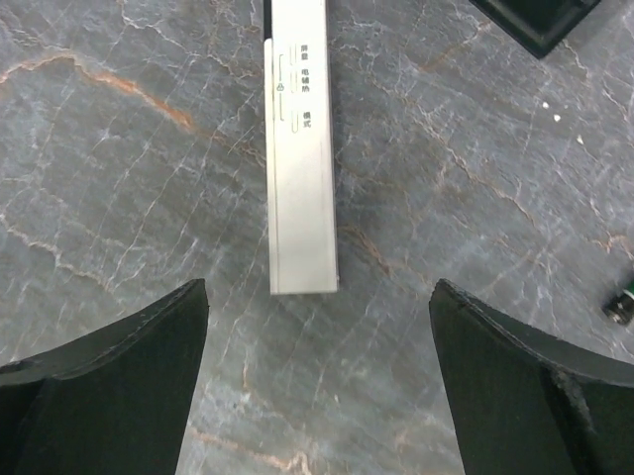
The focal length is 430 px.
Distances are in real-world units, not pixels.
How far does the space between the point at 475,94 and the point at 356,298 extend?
0.104 metres

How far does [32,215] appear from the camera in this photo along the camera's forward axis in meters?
0.200

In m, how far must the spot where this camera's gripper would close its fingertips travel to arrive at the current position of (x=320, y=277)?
0.008

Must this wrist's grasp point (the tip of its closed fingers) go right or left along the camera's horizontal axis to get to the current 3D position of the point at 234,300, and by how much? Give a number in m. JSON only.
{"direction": "left", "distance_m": 0.037}

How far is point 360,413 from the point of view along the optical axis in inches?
7.02

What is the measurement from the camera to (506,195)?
18.2cm

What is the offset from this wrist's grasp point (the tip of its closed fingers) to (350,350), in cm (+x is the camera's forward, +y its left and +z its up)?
(3.2, -1.3, -3.1)

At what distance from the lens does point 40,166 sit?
20.2cm

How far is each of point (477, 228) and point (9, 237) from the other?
212 mm

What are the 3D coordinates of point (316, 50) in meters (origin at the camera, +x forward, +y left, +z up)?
(0.165, 0.000, 0.072)

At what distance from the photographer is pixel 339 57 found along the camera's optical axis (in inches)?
7.65

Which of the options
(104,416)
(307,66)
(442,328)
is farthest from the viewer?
(307,66)

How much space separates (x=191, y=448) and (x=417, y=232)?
0.134 m

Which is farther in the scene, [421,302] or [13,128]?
[13,128]

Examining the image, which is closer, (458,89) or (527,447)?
(527,447)

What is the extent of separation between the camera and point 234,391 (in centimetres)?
18.4

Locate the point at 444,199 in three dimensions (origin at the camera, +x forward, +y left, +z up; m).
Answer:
(0.184, -0.055, 0.016)

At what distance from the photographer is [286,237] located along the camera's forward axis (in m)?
0.159

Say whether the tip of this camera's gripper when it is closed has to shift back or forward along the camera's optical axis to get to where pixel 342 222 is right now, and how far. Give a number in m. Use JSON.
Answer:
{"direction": "forward", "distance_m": 0.037}

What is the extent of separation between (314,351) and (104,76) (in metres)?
0.161

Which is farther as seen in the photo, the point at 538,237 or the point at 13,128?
the point at 13,128

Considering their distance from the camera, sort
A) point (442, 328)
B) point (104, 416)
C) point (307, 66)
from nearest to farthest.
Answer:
point (104, 416) < point (442, 328) < point (307, 66)

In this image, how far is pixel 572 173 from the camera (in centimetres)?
18.0

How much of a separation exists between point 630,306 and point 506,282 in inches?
1.82

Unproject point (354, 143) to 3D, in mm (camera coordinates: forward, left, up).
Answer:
(190, -17, 41)

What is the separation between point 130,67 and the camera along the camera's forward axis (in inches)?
7.98
